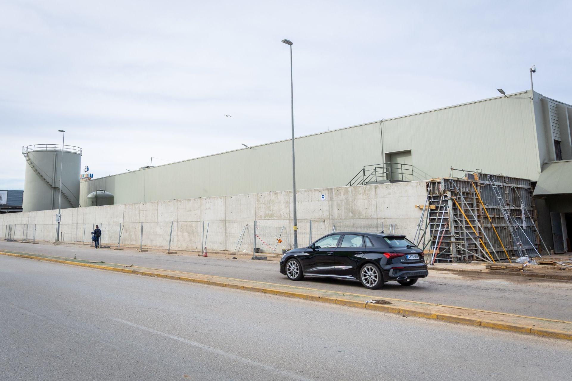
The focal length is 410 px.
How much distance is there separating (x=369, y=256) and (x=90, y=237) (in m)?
38.9

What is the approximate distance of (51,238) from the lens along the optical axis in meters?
46.6

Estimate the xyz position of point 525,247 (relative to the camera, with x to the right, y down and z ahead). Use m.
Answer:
(12.30, 2.92, 20.86)

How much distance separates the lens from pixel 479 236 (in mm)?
18422

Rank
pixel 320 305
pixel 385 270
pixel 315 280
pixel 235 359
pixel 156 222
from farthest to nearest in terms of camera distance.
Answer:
pixel 156 222
pixel 315 280
pixel 385 270
pixel 320 305
pixel 235 359

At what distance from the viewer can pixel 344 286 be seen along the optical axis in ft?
35.6

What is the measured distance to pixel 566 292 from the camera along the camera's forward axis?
33.6 feet

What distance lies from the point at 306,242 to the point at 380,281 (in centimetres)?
1303

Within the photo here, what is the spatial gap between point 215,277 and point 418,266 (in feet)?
18.8

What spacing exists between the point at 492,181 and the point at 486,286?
10.5 metres

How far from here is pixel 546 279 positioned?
12836mm

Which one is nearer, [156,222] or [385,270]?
[385,270]

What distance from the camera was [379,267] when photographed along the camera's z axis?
10180 millimetres

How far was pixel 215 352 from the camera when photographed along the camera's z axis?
17.1ft

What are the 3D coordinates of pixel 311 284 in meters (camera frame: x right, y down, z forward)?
(0.70, 2.59, 11.25)

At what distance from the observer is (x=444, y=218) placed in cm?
1809

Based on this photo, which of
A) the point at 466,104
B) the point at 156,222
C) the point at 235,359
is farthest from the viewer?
the point at 156,222

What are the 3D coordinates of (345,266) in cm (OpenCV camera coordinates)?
(159, 202, 1083)

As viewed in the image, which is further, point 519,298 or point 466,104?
point 466,104

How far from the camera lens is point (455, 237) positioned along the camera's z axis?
17.8m

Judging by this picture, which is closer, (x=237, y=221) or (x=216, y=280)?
(x=216, y=280)

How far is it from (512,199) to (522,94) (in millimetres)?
6057

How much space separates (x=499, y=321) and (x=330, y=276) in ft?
16.6
